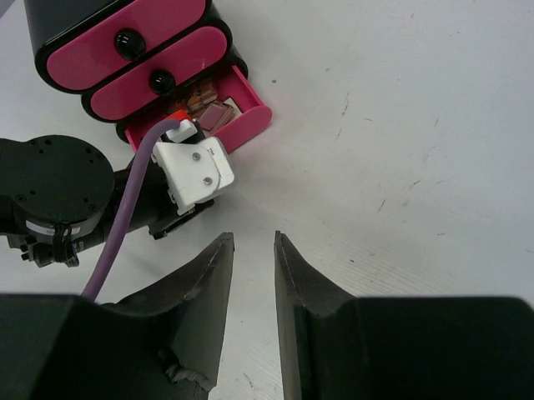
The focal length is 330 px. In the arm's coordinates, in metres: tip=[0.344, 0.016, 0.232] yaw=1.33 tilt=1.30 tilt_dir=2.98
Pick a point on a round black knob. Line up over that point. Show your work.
Round black knob: at (130, 45)
Going straight down, the gripper lands at: (313, 299)
Offset right in the image: about -0.150 m
Offset up in the image: about 0.224 m
Image right, in the arm's axes = (cos(yaw), sin(yaw)) = (cos(1.33), sin(1.33)) = (0.238, 0.971)
Image up, in the arm's axes = (-sin(yaw), cos(yaw)) = (-0.971, 0.238)
Move = offset right * image right + offset up * image up = -0.150 * (0.238, 0.971) + 0.224 * (-0.971, 0.238) = (-0.253, -0.092) m
New position = tip + move = (0.344, 0.016) + (-0.253, -0.092) = (0.091, -0.076) m
Distance to move = sqrt((-0.253)^2 + (-0.092)^2) = 0.269 m
Lined up already (within 0.02 m)? 0.269 >= 0.02, so no
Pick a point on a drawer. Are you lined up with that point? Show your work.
Drawer: at (197, 52)
Going straight down, the gripper lands at: (313, 299)
Offset right in the image: about -0.111 m
Offset up in the image: about 0.267 m
Image right, in the arm's axes = (cos(yaw), sin(yaw)) = (cos(1.33), sin(1.33)) = (0.238, 0.971)
Image up, in the arm's axes = (-sin(yaw), cos(yaw)) = (-0.971, 0.238)
Move = offset right * image right + offset up * image up = -0.111 * (0.238, 0.971) + 0.267 * (-0.971, 0.238) = (-0.286, -0.044) m
New position = tip + move = (0.344, 0.016) + (-0.286, -0.044) = (0.058, -0.028) m
Distance to move = sqrt((-0.286)^2 + (-0.044)^2) = 0.289 m
Lined up (within 0.02 m)? 0.289 >= 0.02, so no
